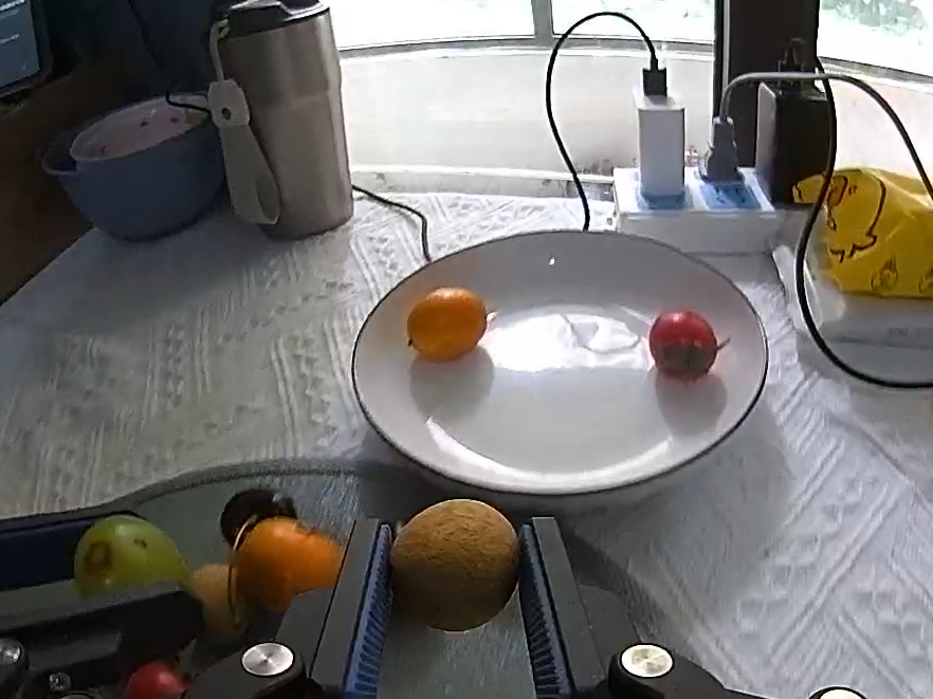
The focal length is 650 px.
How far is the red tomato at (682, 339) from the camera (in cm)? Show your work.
Real size ~ 3.0 cm
Opposite edges: (676, 309), (690, 380)
Size in the image = sqrt((690 - 676)**2 + (380 - 309)**2) = 72 px
Distance from the camera = focal length * real size / size in the image = 650 * 3.0 / 72 = 27.1 cm
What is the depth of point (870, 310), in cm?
26.8
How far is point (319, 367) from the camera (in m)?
0.325
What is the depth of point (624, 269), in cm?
32.2
